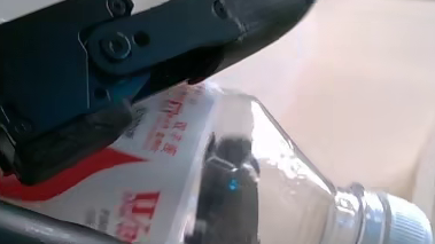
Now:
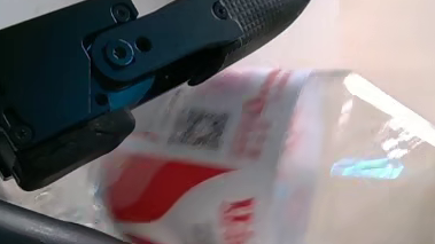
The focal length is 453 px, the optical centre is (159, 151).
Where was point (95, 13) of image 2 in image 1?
on the gripper
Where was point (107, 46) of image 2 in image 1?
on the gripper
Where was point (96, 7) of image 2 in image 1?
on the gripper
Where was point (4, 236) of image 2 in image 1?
on the gripper
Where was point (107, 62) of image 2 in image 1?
on the gripper
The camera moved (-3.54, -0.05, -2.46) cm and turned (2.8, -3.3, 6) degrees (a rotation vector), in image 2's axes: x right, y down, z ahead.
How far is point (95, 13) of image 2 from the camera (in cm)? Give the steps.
Same point in image 1: it moves with the camera, so can't triangulate
Depth ≈ 8.2 cm
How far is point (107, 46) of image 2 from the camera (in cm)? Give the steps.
Same point in image 1: it moves with the camera, so can't triangulate
Depth ≈ 8.1 cm
